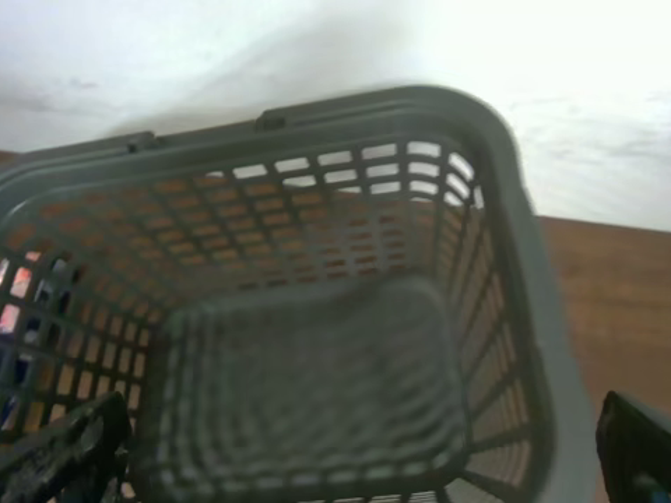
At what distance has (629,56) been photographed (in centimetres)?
34.5

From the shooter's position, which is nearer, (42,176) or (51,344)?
(42,176)

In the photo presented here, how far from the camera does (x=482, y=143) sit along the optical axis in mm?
304

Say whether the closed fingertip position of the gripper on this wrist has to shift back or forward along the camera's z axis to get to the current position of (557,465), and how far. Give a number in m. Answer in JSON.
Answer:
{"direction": "forward", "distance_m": 0.108}

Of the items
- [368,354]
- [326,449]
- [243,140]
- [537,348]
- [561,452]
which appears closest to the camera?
[561,452]

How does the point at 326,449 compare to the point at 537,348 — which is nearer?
the point at 537,348

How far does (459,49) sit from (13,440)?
489mm

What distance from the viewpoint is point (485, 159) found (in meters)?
0.302

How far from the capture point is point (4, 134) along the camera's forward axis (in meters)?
0.788

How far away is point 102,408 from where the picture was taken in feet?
0.283

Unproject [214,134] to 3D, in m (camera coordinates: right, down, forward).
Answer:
(-0.094, -0.091, 0.361)

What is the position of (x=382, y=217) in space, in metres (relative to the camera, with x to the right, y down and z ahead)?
(0.046, -0.033, 0.440)

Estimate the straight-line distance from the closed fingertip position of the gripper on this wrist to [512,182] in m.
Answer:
0.226

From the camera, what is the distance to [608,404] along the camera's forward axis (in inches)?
3.23

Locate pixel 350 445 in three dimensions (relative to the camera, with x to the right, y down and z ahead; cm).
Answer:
(1.6, 19.8, 46.4)

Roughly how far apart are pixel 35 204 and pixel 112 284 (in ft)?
0.408

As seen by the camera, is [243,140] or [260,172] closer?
[243,140]

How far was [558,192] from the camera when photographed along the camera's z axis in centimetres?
51.8

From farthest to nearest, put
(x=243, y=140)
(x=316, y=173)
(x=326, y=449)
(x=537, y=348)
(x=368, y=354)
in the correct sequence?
(x=368, y=354), (x=326, y=449), (x=316, y=173), (x=243, y=140), (x=537, y=348)

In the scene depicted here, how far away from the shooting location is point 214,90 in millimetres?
530

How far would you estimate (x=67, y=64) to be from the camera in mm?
566

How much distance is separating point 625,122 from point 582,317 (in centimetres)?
21.9

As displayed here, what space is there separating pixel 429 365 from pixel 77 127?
23.99 inches

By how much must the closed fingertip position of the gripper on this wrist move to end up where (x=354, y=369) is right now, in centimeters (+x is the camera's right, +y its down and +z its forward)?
(1.5, 9.5, 40.4)

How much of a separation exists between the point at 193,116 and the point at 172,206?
21.9 centimetres

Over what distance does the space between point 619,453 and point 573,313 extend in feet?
1.575

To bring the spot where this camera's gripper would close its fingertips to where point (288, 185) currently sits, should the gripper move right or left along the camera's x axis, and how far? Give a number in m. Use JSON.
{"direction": "left", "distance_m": 0.047}
